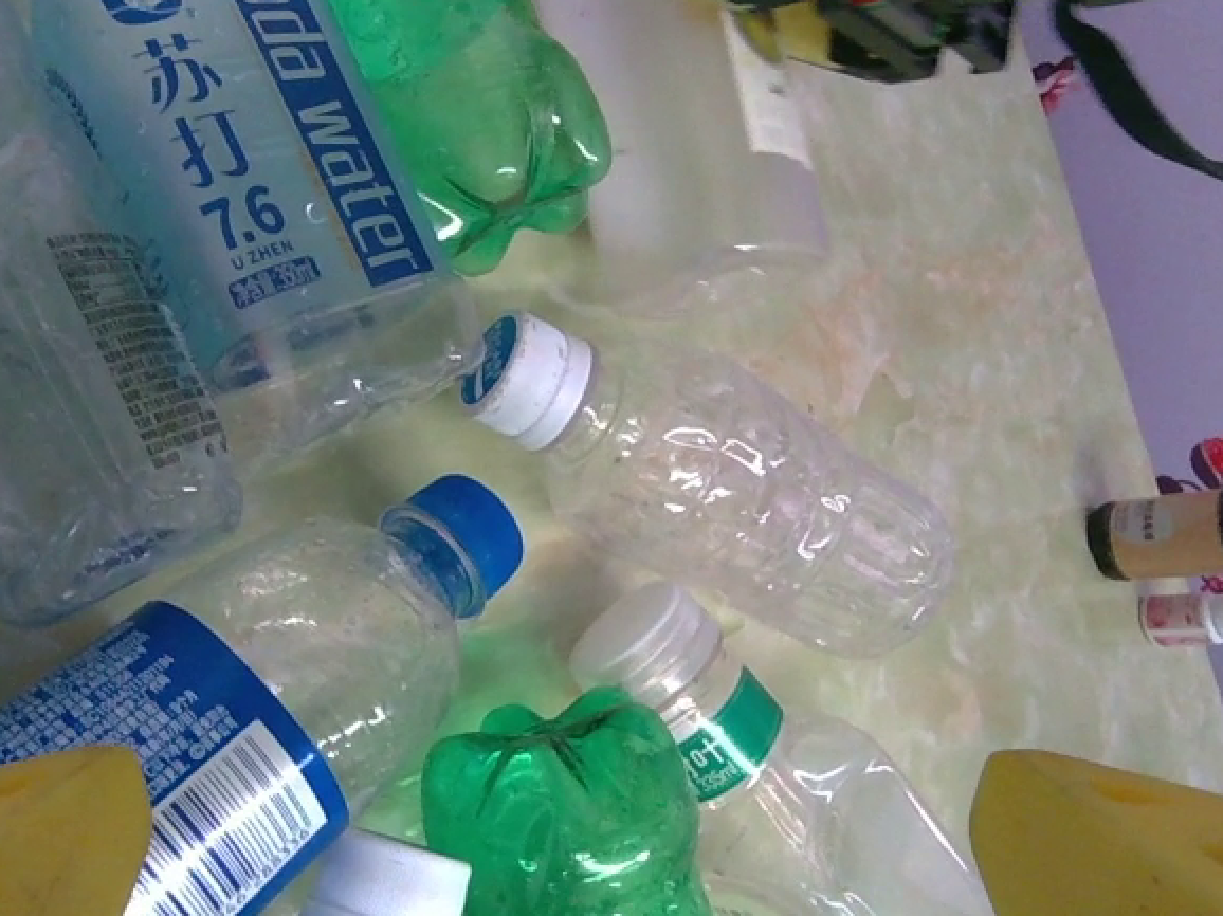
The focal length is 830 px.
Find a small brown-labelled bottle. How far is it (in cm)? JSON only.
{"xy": [1171, 534], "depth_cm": 42.2}
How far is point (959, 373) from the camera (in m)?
0.41
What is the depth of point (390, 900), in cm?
15.3
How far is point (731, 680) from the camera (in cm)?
22.0
